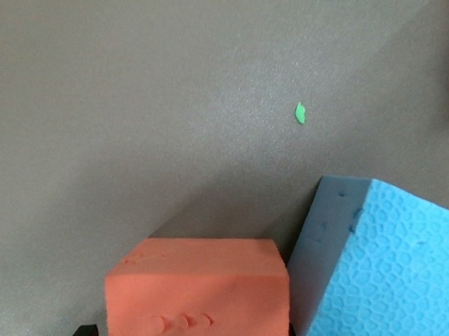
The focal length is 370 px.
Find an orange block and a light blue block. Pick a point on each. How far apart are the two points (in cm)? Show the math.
Orange block: at (198, 308), depth: about 12.2 cm
Light blue block: at (405, 284), depth: about 11.6 cm
Gap in the image plane: about 6.7 cm
Depth gap = 12.2 - 11.6 = 0.6 cm
Straight-line distance = sqrt(gap in the image plane^2 + depth gap^2) = sqrt(6.7^2 + 0.6^2) = 6.7 cm
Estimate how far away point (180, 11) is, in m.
0.166
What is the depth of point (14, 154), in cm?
17.5
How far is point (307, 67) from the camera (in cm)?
16.7
